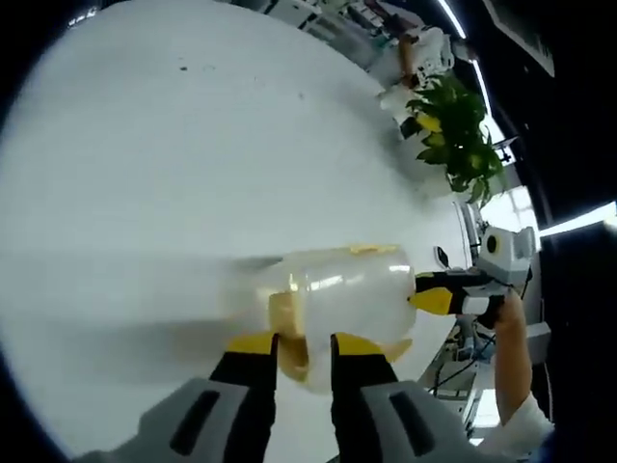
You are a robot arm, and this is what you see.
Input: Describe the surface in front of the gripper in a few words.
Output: a plain white tabletop
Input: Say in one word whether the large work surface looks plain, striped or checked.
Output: plain
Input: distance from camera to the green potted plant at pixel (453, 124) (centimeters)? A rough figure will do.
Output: 31 cm, roughly.
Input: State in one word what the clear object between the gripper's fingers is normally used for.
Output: storage
